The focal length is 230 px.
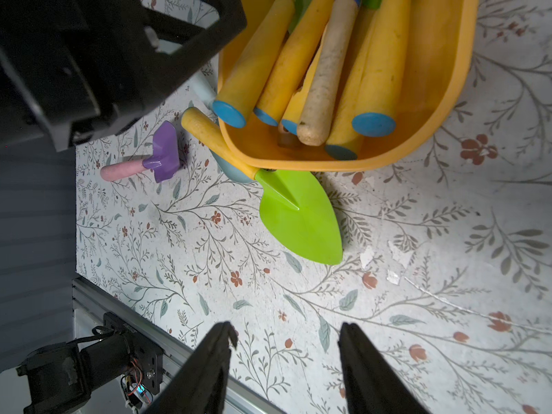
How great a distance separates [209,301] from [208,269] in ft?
0.129

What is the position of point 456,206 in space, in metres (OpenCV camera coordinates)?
(0.126, 0.000, 0.155)

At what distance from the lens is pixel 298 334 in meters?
0.235

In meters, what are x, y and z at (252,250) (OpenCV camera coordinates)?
(-0.027, 0.046, 0.267)

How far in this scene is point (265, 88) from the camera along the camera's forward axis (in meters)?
0.182

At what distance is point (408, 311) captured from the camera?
17.5cm

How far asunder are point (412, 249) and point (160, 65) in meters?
0.190

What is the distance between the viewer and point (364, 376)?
69mm

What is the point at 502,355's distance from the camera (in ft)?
0.475

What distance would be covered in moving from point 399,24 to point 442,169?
0.302 ft

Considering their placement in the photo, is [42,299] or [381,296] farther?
[42,299]

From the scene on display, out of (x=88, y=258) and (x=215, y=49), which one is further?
(x=88, y=258)

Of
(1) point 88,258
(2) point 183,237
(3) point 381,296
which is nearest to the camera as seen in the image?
(3) point 381,296

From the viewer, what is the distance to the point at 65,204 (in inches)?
22.97

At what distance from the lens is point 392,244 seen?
18.0 centimetres

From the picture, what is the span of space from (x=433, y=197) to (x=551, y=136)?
0.219ft

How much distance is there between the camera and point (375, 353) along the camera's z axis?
0.074 metres

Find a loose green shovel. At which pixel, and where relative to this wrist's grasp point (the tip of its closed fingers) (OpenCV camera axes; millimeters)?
[299,222], offset (18, -35, 129)
